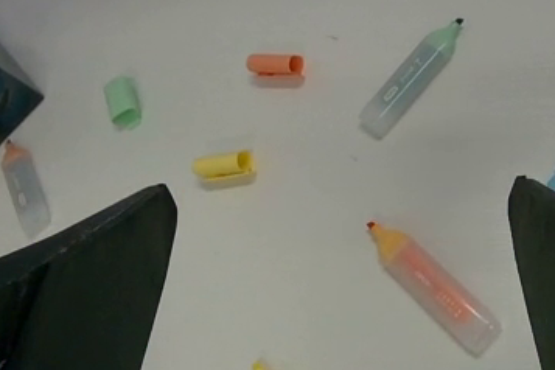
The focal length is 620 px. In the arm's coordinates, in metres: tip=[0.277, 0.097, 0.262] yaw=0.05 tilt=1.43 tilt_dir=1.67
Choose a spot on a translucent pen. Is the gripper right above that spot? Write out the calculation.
Translucent pen: at (432, 53)
Going straight down, the gripper lands at: (498, 359)
Offset right in the image ≈ -0.019 m
Offset up in the image ≈ 0.202 m
Image right, in the arm's axes = (cos(yaw), sin(yaw)) = (cos(0.05), sin(0.05)) = (0.999, 0.050)
Image up, in the arm's axes = (-sin(yaw), cos(yaw)) = (-0.050, 0.999)
Move = offset right · image right + offset up · image up = -0.019 · (0.999, 0.050) + 0.202 · (-0.050, 0.999) = (-0.029, 0.201) m
Target = tip + move = (0.277, 0.097) + (-0.029, 0.201) = (0.248, 0.298) m
Length of the move = √((-0.029)² + 0.201²) = 0.203 m
Lined up (within 0.02 m)? 0.203 ≥ 0.02, so no
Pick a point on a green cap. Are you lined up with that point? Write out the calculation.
Green cap: at (118, 92)
Going straight down, the gripper lands at: (498, 359)
Offset right in the image ≈ -0.284 m
Offset up in the image ≈ 0.223 m
Image right, in the arm's axes = (cos(yaw), sin(yaw)) = (cos(0.05), sin(0.05)) = (0.999, 0.050)
Image up, in the arm's axes = (-sin(yaw), cos(yaw)) = (-0.050, 0.999)
Move = offset right · image right + offset up · image up = -0.284 · (0.999, 0.050) + 0.223 · (-0.050, 0.999) = (-0.295, 0.209) m
Target = tip + move = (0.277, 0.097) + (-0.295, 0.209) = (-0.018, 0.306) m
Length of the move = √((-0.295)² + 0.209²) = 0.362 m
Lined up (within 0.02 m)? 0.362 ≥ 0.02, so no
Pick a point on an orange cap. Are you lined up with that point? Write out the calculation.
Orange cap: at (260, 64)
Going straight down, the gripper lands at: (498, 359)
Offset right in the image ≈ -0.150 m
Offset up in the image ≈ 0.218 m
Image right, in the arm's axes = (cos(yaw), sin(yaw)) = (cos(0.05), sin(0.05)) = (0.999, 0.050)
Image up, in the arm's axes = (-sin(yaw), cos(yaw)) = (-0.050, 0.999)
Move = offset right · image right + offset up · image up = -0.150 · (0.999, 0.050) + 0.218 · (-0.050, 0.999) = (-0.161, 0.210) m
Target = tip + move = (0.277, 0.097) + (-0.161, 0.210) = (0.116, 0.307) m
Length of the move = √((-0.161)² + 0.210²) = 0.265 m
Lined up (within 0.02 m)? 0.265 ≥ 0.02, so no
